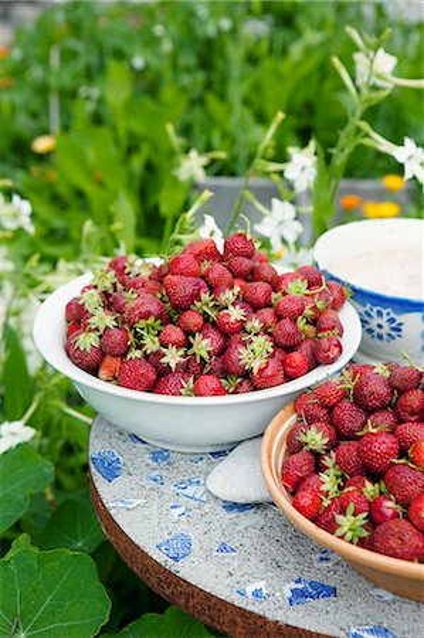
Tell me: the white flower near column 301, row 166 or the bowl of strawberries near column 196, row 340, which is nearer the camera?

bowl of strawberries

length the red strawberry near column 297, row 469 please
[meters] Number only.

0.030

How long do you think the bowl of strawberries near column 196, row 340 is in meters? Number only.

0.246

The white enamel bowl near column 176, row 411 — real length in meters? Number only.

0.227

